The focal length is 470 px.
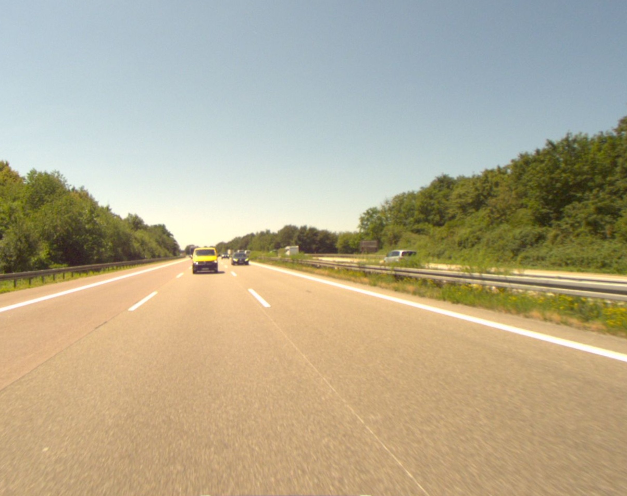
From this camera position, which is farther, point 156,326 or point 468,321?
point 468,321

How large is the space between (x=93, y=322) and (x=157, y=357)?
4.50 meters

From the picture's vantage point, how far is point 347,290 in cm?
1892

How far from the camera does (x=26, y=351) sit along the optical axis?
7326 millimetres

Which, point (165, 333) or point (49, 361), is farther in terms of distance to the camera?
point (165, 333)

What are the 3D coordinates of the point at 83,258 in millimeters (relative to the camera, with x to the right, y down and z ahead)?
(-23301, 1043, 43567)

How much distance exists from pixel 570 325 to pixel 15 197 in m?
60.5

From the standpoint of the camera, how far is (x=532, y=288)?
13.1m

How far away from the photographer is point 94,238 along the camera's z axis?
45229 mm

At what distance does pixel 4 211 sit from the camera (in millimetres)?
36176

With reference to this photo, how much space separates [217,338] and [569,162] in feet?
167

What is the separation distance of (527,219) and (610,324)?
47.9 m

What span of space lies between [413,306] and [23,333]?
33.5ft

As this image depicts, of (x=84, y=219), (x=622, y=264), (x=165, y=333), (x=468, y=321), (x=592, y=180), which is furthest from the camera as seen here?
(x=592, y=180)

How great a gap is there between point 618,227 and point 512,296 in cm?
3314

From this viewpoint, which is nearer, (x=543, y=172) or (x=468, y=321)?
(x=468, y=321)

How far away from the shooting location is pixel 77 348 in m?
7.63

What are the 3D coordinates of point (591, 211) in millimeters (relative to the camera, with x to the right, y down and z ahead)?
(22077, -2949, 46192)

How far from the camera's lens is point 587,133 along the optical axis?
174 ft

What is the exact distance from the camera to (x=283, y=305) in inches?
557

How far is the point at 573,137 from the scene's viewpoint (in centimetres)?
5146

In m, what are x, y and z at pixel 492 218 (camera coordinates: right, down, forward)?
(19.41, -3.33, 61.46)

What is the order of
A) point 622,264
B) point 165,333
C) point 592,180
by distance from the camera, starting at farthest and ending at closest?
point 592,180 > point 622,264 > point 165,333
